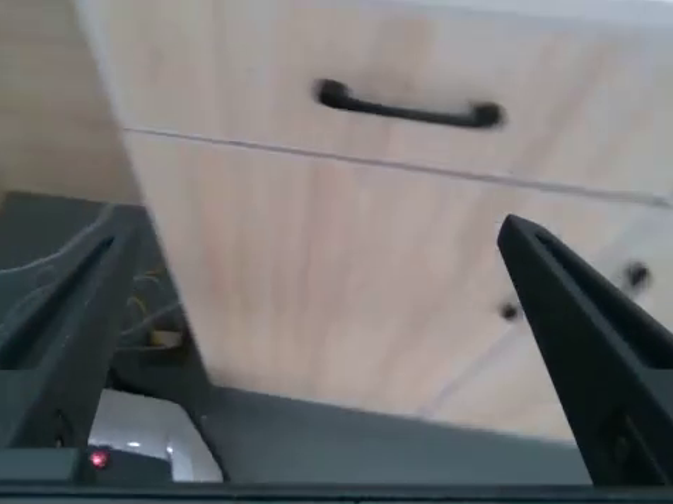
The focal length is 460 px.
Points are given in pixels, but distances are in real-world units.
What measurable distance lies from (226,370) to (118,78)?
0.740 metres

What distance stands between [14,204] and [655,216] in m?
1.403

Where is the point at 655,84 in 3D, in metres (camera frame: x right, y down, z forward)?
(0.202, -0.108, 0.317)

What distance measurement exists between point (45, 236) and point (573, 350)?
1.360 m

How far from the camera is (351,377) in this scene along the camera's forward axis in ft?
3.042

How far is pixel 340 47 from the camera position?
0.971 ft

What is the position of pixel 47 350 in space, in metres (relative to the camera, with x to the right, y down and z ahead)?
(-0.051, 0.017, 0.077)

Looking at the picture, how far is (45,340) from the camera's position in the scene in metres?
0.079

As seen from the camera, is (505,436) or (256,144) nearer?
(256,144)

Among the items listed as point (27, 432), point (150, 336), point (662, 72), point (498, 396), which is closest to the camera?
point (27, 432)

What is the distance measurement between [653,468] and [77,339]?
0.323ft

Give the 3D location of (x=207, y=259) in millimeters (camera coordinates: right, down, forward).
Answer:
(-171, 10, 594)

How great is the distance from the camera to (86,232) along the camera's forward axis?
1.193 m

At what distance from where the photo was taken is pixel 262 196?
45.5cm

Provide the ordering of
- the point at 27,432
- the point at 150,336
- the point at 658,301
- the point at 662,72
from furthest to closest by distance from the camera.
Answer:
the point at 150,336 > the point at 658,301 > the point at 662,72 > the point at 27,432

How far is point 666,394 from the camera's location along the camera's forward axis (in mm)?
77

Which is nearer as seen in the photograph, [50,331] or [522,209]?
[50,331]

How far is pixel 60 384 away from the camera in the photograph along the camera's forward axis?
7.4 cm

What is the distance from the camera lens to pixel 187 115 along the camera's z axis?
0.358 metres

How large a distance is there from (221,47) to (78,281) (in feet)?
0.821

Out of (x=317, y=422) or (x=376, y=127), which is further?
(x=317, y=422)

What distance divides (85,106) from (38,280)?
1.516 ft

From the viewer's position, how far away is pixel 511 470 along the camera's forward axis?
1.020 metres
